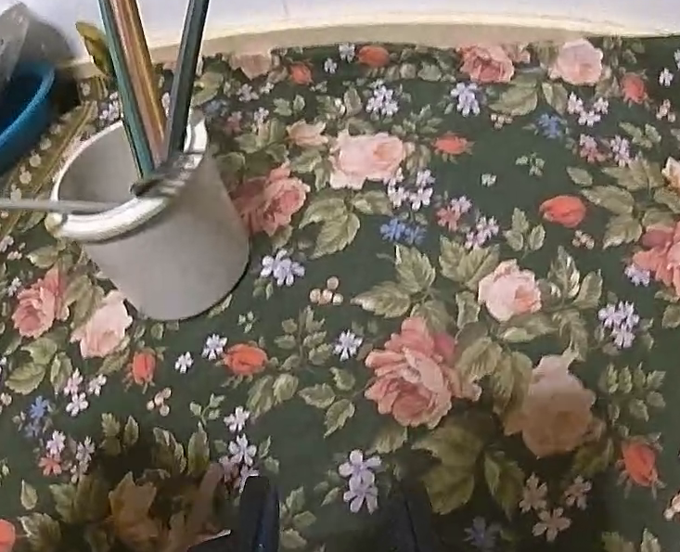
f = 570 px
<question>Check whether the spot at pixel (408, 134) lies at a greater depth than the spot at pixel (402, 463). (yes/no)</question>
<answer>yes</answer>
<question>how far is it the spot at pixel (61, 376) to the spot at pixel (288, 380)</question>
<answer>It comes to 15.2 cm.</answer>
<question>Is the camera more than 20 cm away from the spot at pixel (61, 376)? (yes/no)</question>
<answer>yes</answer>
